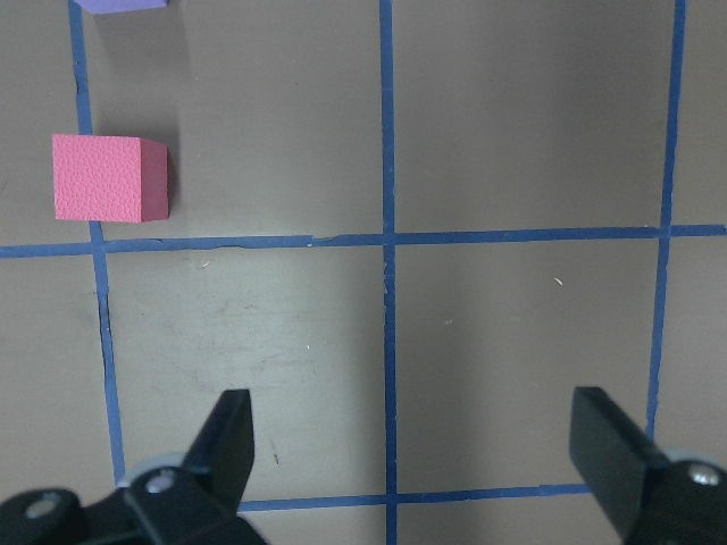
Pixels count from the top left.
How far does pixel (685, 32) lie from the point of view of this shot? No need to be exact.
17 inches.

How far does pixel (650, 417) lie from the point of view of this shot? No need to be exact.
19 inches.

How far does pixel (569, 48) lie from the point of view of this shot? No need to be exact.
17 inches.

How far does pixel (206, 435) lie from the point of view of this shot? No need to be exact.
5 inches.

How far does pixel (650, 318) lie from the point of view of this shot? No need to be exact.
19 inches.

How far does pixel (228, 80) lie from the point of view of this shot? No need to be exact.
17 inches.

